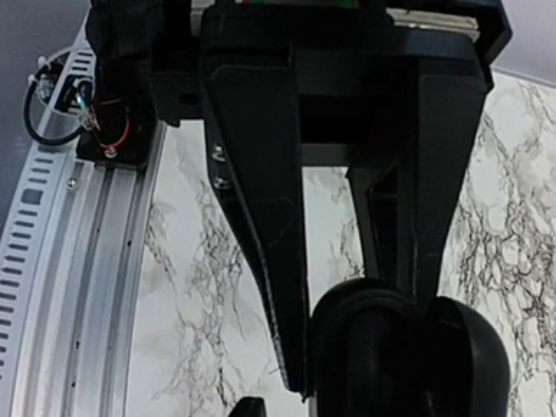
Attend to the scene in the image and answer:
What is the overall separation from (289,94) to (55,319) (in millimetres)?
333

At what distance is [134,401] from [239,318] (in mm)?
109

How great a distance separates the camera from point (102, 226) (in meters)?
0.411

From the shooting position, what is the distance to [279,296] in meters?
0.110

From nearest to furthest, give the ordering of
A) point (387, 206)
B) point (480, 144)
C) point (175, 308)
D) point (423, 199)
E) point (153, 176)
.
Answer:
1. point (423, 199)
2. point (387, 206)
3. point (175, 308)
4. point (153, 176)
5. point (480, 144)

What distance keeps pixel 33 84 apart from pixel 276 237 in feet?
1.480

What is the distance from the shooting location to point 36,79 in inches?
18.25

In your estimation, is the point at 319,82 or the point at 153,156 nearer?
the point at 319,82

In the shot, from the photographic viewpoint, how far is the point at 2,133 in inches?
17.00

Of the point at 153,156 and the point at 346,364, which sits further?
the point at 153,156

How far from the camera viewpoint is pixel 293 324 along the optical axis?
0.358 ft

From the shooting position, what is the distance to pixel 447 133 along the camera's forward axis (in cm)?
11.2

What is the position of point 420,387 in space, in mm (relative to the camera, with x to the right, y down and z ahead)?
(29, 38, 96)

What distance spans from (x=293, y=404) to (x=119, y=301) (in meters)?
0.159

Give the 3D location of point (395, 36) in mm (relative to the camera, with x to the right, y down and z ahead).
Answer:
(28, -42, 113)

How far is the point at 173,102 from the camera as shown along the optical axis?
0.140 meters

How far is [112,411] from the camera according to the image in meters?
0.339

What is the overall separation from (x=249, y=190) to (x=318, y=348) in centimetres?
3.7

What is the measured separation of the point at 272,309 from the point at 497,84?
0.628 m

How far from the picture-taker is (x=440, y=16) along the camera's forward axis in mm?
122

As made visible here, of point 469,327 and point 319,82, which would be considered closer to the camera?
point 469,327

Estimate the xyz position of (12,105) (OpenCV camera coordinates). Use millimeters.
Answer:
(-273, -97, 449)

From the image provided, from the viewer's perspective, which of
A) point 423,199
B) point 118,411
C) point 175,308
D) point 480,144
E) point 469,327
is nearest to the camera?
point 469,327
